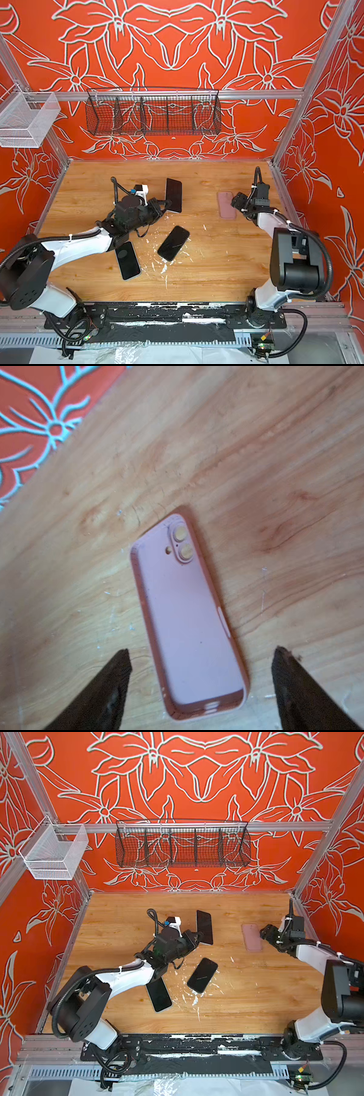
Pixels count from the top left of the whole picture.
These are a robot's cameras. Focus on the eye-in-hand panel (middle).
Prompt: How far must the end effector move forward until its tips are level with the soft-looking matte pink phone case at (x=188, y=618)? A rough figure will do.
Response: 7 cm.

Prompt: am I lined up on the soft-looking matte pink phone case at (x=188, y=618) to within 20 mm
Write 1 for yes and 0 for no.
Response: 0

